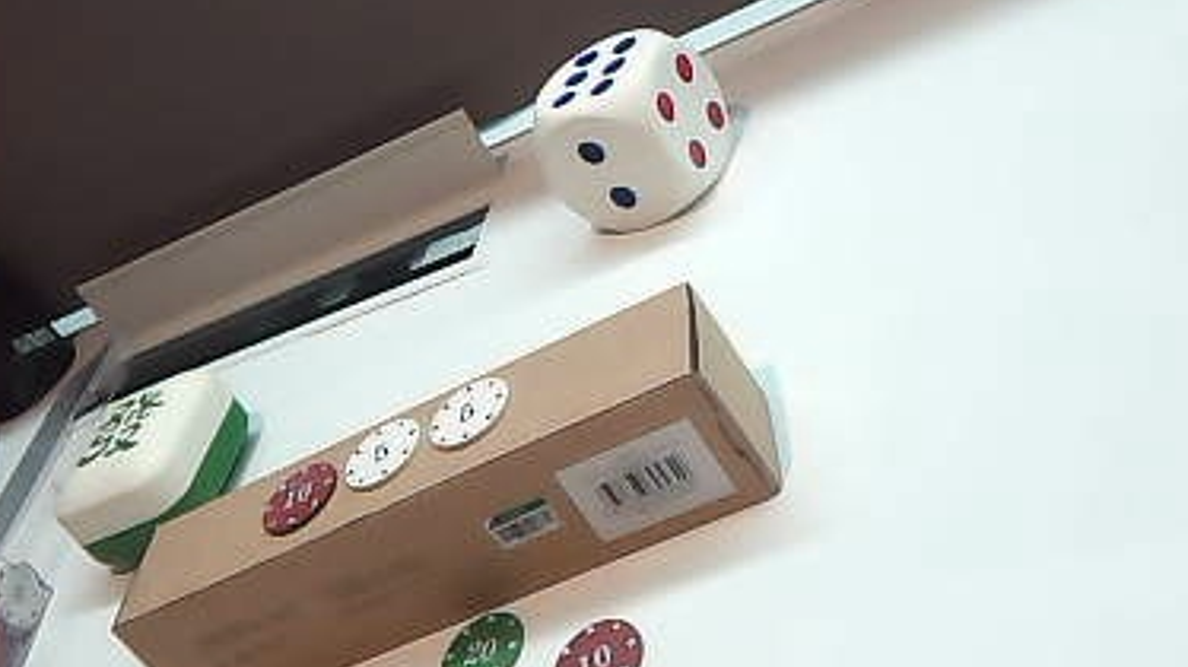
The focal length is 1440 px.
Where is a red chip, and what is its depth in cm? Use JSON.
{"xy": [601, 662], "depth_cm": 54.3}
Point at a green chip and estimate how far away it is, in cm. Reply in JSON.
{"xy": [481, 655], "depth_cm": 58.6}
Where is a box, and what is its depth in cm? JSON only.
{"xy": [630, 433], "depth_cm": 55.5}
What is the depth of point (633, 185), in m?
0.770
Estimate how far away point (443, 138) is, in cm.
94.8
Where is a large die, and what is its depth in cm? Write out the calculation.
Location: (636, 131)
Opposite edges: (544, 165), (721, 95)
Size in pixels = √((721 - 544)² + (165 - 95)²) = 190 px
Actual size ≈ 10.4 cm
Distance = focal length · actual size / size in pixels = 1440 · 10.4 / 190 = 78.8 cm
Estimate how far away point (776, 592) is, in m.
0.522
